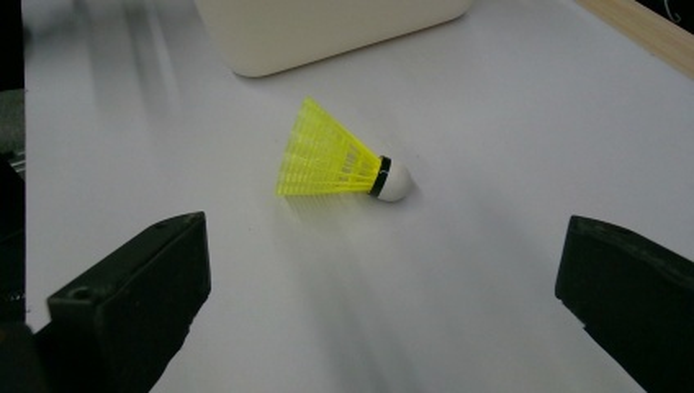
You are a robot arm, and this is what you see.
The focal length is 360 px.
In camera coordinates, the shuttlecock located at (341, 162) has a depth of 21.0cm.
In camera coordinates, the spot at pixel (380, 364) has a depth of 18.2cm.
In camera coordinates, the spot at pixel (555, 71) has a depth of 30.1cm.
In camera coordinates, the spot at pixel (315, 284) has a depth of 20.6cm.
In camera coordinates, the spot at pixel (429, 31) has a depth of 33.2cm.
